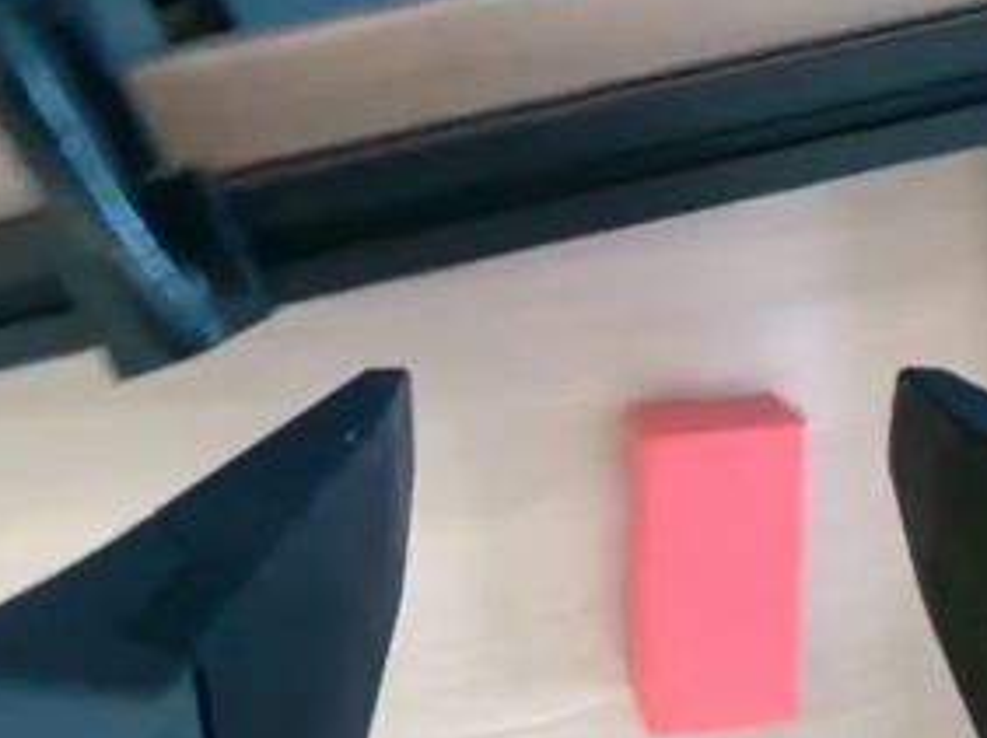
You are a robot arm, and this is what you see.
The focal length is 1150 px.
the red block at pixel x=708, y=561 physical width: 31 millimetres
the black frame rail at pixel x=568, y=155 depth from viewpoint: 169 millimetres
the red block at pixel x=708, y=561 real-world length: 61 millimetres
